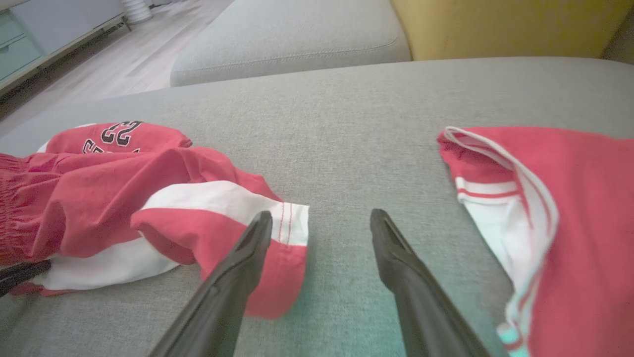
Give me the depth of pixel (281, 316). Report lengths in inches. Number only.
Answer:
5.6
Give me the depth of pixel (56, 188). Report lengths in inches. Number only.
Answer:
5.8
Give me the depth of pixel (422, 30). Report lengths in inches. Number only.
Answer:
18.1
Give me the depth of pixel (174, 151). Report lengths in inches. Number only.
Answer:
5.5
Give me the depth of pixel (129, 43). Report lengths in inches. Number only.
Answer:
81.3
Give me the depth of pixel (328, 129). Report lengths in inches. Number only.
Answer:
9.2
